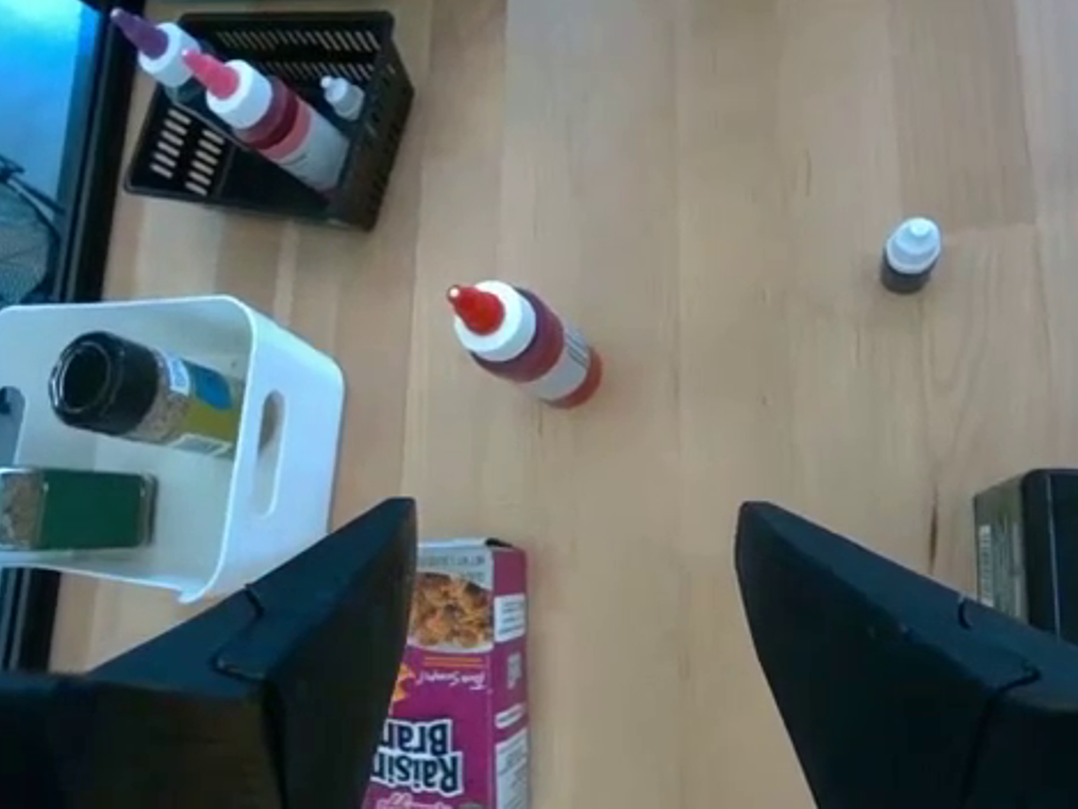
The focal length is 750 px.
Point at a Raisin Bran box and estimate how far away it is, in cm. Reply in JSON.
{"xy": [449, 764], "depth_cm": 30.2}
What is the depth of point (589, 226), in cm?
36.8
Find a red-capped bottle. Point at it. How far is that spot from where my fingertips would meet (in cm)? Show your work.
Where the fingertips would meet: pixel (574, 532), depth ≈ 11.0 cm
Red-capped bottle: pixel (516, 336), depth ≈ 27.0 cm
Forward = object depth - fingertip depth = 27.0 - 11.0 = 16.0 cm
Right of the fingertips ≈ -0.6 cm
Down from the fingertips ≈ -4.3 cm
Distance = sqrt(forward^2 + right^2 + down^2) = sqrt(16.0^2 + (-0.6)^2 + (-4.3)^2) = 16.6 cm
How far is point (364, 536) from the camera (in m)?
0.09
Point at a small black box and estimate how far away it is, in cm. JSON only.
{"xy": [1067, 522], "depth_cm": 20.5}
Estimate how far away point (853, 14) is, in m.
0.34
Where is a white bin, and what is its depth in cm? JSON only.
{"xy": [247, 506], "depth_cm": 33.3}
